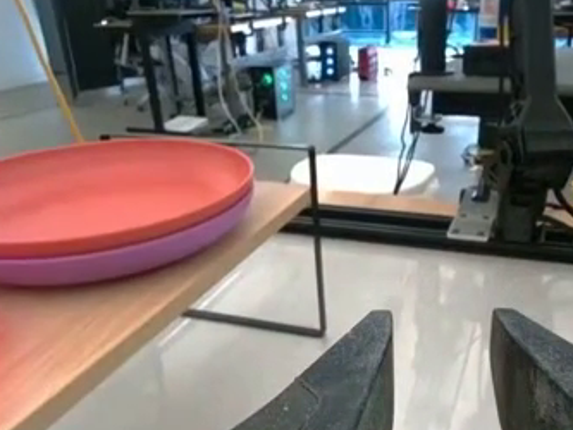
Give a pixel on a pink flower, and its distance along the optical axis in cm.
I can't spot any pink flower.
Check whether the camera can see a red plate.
yes
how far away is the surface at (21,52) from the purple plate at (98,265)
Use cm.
approximately 693.4 centimeters
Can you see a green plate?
no
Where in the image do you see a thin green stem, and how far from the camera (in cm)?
I don't see a thin green stem.
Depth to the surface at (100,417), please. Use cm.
approximately 45.7 centimeters
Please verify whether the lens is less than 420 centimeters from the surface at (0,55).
no
